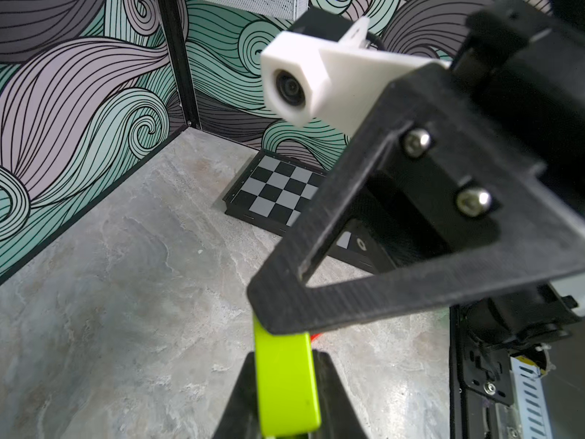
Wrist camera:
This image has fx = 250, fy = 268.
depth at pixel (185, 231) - 48.7 centimeters.
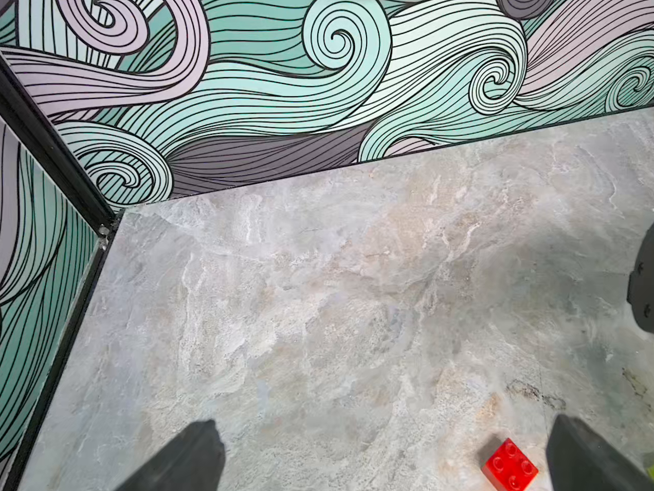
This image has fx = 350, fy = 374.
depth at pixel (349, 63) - 55.7 centimeters.
